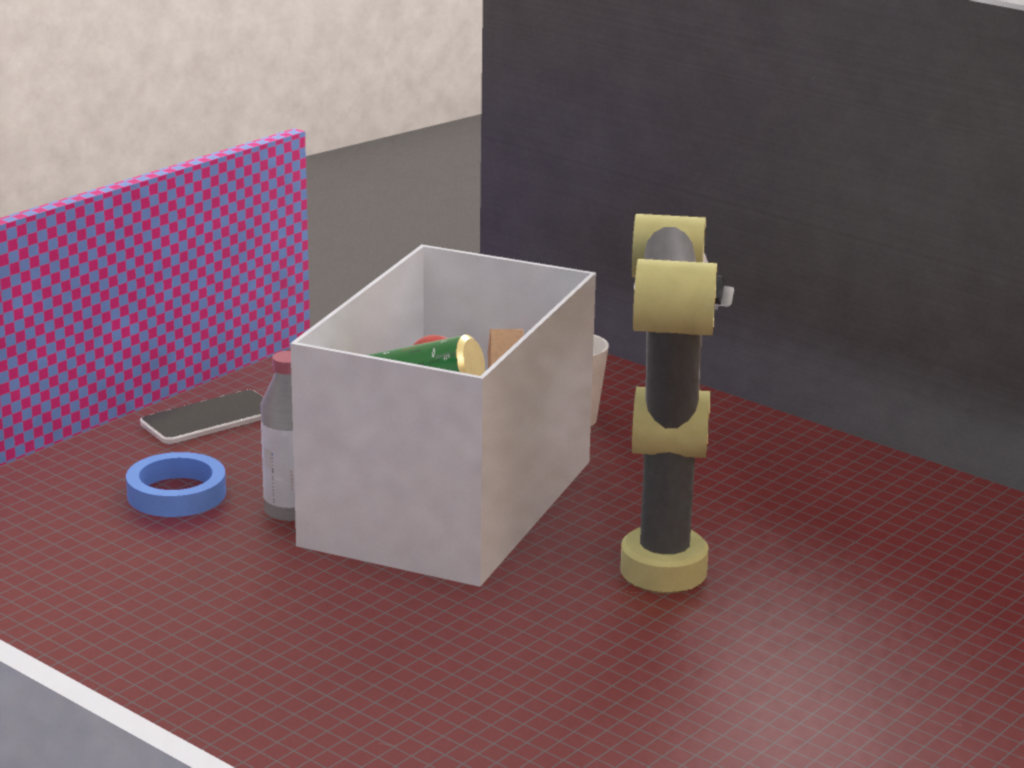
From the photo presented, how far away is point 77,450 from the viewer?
7.575 ft

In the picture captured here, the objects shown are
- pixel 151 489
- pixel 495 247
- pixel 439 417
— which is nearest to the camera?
pixel 439 417

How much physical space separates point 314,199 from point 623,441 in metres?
3.414

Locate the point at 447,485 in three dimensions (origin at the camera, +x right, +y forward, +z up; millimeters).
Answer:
(-61, 2020, -97)

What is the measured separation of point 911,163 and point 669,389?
57.6cm

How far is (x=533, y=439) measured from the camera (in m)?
2.121

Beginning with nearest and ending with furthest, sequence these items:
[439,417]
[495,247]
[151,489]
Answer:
[439,417]
[151,489]
[495,247]

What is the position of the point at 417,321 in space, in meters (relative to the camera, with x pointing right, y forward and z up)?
(-0.102, 2.298, 0.068)

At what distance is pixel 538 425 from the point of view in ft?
6.982

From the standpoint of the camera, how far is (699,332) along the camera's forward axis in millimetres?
1866

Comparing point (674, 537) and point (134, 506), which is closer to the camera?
point (674, 537)

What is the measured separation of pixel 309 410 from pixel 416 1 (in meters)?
4.195

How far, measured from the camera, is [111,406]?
2.688 metres

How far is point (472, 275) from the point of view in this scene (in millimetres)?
2268

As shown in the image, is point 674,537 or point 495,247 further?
point 495,247

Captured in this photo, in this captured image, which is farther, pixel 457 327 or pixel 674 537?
pixel 457 327

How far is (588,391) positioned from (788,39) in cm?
48.9

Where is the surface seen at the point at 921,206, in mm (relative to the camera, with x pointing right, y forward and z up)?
(458, 2369, 198)

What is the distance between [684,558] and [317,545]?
1.201 feet

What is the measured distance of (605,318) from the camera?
2.725m

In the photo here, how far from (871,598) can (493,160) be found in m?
0.955

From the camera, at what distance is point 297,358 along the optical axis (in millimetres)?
2032

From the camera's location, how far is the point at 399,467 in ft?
6.673
